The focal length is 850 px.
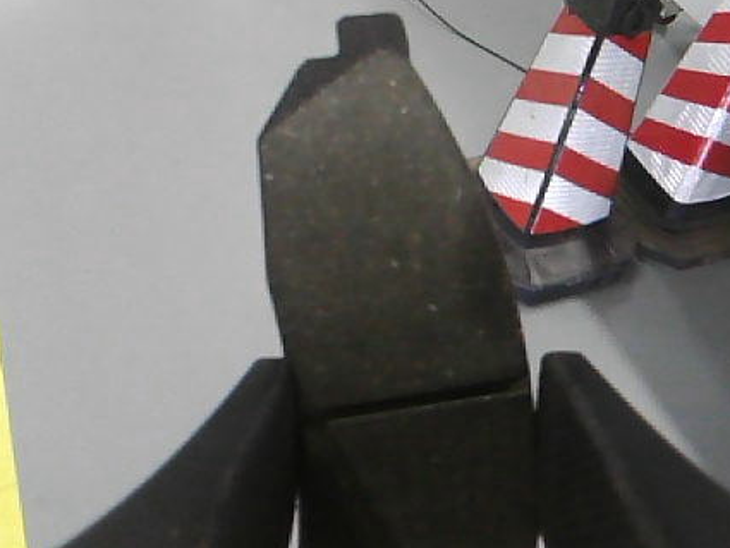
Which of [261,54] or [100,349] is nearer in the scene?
[100,349]

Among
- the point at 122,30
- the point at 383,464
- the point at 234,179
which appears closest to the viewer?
the point at 383,464

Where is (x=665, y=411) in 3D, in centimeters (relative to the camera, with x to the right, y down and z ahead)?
(51.3, 23.4, 144.8)

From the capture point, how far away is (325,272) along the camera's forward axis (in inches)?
4.68

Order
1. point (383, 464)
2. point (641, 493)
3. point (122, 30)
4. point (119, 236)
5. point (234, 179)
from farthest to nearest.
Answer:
point (122, 30), point (234, 179), point (119, 236), point (383, 464), point (641, 493)

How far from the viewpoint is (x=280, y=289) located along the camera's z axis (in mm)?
120

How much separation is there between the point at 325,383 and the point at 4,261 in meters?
1.484

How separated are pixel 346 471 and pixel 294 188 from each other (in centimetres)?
4.0

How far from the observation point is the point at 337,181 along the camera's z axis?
0.120m

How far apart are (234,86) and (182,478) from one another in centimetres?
187.3

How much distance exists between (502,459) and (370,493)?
1.9cm

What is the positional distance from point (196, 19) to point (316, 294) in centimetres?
207.5

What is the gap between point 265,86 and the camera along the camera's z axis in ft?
6.262

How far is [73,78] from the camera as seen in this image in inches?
72.38

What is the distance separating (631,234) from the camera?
1637mm

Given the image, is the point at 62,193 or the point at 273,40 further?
the point at 273,40

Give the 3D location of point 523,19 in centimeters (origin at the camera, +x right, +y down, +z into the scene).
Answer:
(43.8, -70.6, 228.5)

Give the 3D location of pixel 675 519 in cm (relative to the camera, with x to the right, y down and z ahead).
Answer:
(3.0, 2.4, 8.4)

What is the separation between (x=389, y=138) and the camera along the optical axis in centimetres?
12.1

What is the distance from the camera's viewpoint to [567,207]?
59.83 inches

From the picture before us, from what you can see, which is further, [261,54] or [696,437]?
[261,54]

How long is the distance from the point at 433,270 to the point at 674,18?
97.99 inches

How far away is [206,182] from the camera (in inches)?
65.88
